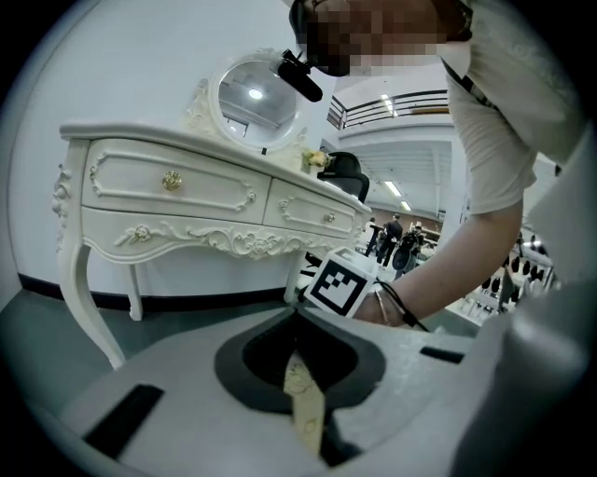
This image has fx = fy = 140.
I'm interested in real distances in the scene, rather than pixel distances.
If I drew a straight line from the spot at pixel x=235, y=284 to the spot at pixel x=340, y=148, how long would it be? A rough figure will do. Answer in a sentence.
It's about 139 inches.
Between the spot at pixel x=291, y=116 and the spot at pixel x=338, y=130, what's the distance? A rough figure will do. Tell me briefly.
About 120 inches.
Looking at this photo, would you say the spot at pixel x=235, y=252 is nearer to the camera than the spot at pixel x=291, y=116?
Yes.
How far does the camera sit from the spot at pixel x=338, y=130? A rough figure will do. Answer in a sentence.
I'd say 112 inches.
how far is the spot at pixel x=235, y=252 from the spot at pixel x=211, y=200 in real life
A rough figure will do. Tell me briefly.
Around 5 inches, point to point.
How far into the scene is the spot at pixel x=235, y=284, counting from the camera? A rough figure will do. Tell me briefly.
Approximately 32 inches.
